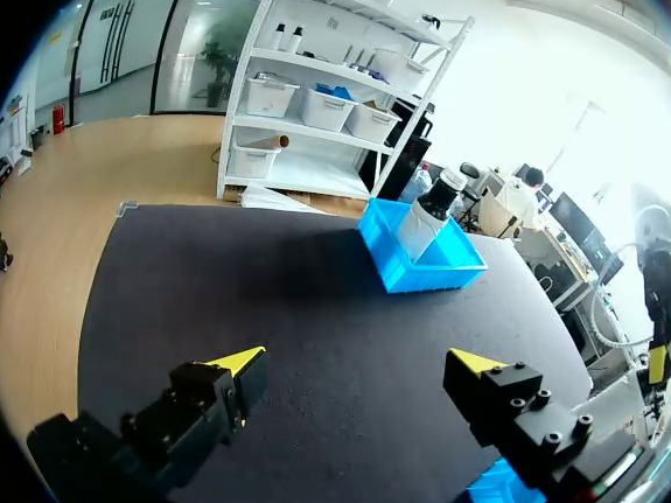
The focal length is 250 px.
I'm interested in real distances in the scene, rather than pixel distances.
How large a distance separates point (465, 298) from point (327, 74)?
1734 millimetres

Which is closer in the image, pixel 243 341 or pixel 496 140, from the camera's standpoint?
pixel 243 341

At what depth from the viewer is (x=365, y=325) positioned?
1.094ft

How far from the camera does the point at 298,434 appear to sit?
7.94 inches

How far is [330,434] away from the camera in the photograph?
0.693 ft

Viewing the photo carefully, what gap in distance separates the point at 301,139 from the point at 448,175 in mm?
1747

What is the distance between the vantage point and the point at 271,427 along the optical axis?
19.9cm

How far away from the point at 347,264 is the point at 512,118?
2751 millimetres

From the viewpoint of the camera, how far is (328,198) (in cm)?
187.8

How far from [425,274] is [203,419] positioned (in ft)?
1.227

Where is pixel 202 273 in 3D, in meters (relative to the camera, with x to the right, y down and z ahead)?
(-0.181, 0.028, 0.298)

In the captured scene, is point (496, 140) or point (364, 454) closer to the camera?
point (364, 454)

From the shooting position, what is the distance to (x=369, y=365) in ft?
0.948

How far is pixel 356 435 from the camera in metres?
0.217

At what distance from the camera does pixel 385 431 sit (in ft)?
0.750

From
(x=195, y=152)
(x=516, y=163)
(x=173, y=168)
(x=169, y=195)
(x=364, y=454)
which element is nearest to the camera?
(x=364, y=454)

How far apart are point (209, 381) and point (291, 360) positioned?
22.1 cm

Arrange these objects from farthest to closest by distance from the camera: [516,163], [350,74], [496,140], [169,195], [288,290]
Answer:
[516,163] > [496,140] > [169,195] > [350,74] > [288,290]

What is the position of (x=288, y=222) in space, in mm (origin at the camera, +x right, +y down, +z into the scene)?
(-83, -52, 428)

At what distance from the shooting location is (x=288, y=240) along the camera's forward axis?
1.305 ft

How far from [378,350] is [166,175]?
1995 mm

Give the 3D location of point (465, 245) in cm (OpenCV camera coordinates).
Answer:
(28.1, -1.5, 48.3)

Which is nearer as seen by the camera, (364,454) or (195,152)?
(364,454)
